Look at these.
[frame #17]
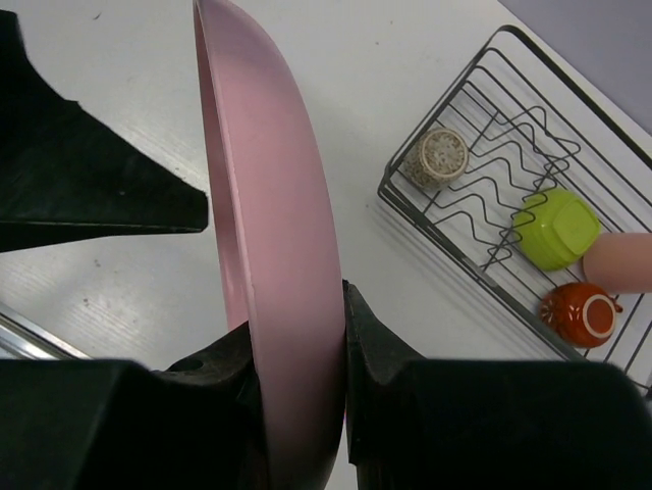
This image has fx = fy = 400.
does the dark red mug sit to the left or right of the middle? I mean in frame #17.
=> right
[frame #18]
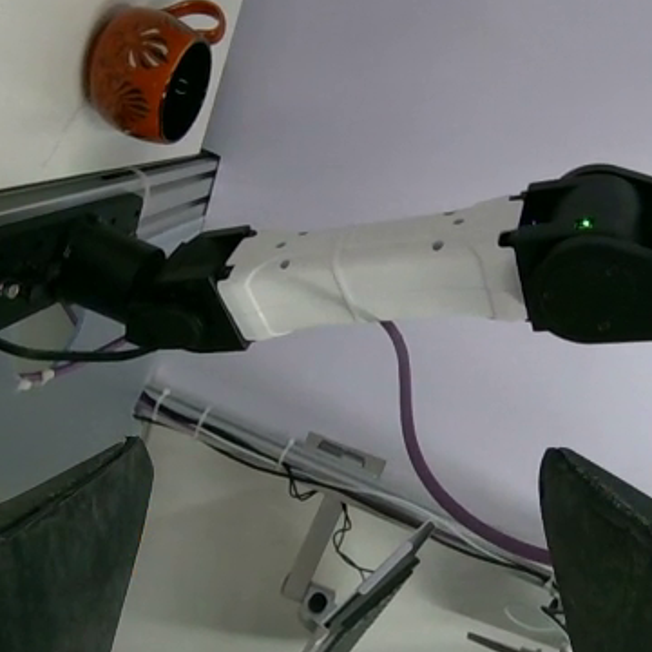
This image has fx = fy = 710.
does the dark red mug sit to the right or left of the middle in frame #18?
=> left
